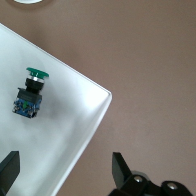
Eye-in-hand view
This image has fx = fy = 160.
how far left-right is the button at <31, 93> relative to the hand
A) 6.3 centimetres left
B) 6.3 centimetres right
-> A) 6.3 centimetres left
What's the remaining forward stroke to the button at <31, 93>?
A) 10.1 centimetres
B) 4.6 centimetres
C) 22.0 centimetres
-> A) 10.1 centimetres
